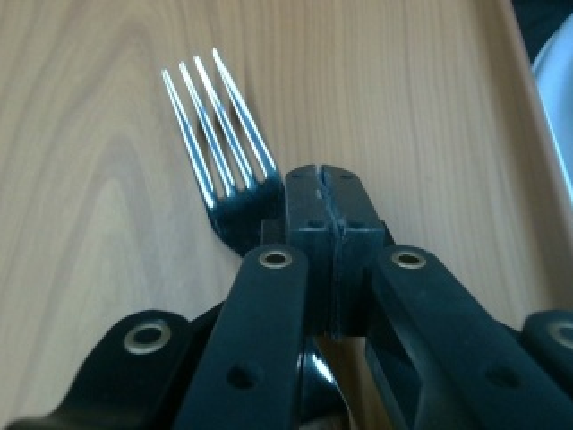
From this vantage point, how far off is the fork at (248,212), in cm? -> The camera is 10.9 cm from the fork at (248,212).
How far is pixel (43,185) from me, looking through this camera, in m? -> Somewhere near 0.130 m.
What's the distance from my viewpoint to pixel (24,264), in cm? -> Approximately 12.2 cm.
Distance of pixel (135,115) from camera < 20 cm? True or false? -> true
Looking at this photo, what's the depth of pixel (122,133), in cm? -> 13.1 cm or so.
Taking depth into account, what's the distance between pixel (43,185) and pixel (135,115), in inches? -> Close to 1.5 in.
